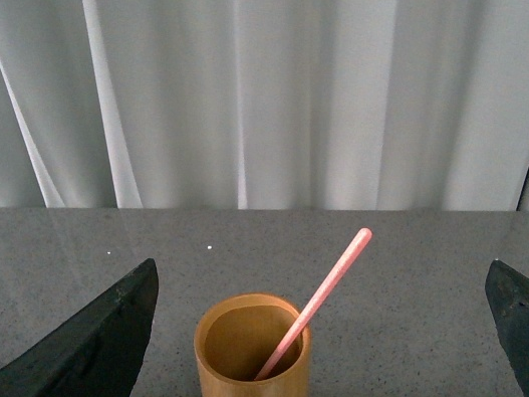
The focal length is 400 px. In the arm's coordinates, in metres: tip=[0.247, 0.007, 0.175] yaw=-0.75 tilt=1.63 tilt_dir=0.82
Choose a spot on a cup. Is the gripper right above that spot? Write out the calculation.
Cup: pixel (239, 332)
Spot straight below the gripper: below the picture
Offset right in the picture ≈ -0.046 m
Offset up in the picture ≈ 0.150 m
Picture right, in the arm's axes = (cos(yaw), sin(yaw)) = (cos(-0.75), sin(-0.75)) = (0.732, -0.682)
Picture up, in the arm's axes = (-sin(yaw), cos(yaw)) = (0.682, 0.732)
Move = offset right × picture right + offset up × picture up = -0.046 × (0.732, -0.682) + 0.150 × (0.682, 0.732) = (0.069, 0.141) m
Goal = tip + move = (0.247, 0.007) + (0.069, 0.141) = (0.316, 0.148) m
Length of the move = √(0.069² + 0.141²) = 0.157 m
Lined up (within 0.02 m)? 0.157 ≥ 0.02, so no
